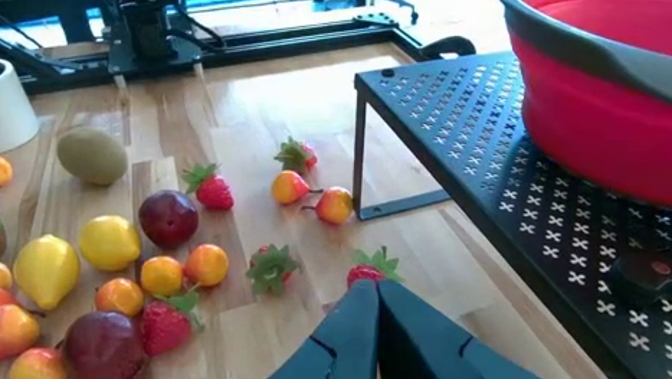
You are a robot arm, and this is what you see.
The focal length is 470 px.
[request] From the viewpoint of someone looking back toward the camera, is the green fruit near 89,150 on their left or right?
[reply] right
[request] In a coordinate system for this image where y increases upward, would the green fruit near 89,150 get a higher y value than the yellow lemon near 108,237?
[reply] yes
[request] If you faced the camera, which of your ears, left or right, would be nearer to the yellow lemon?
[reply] right
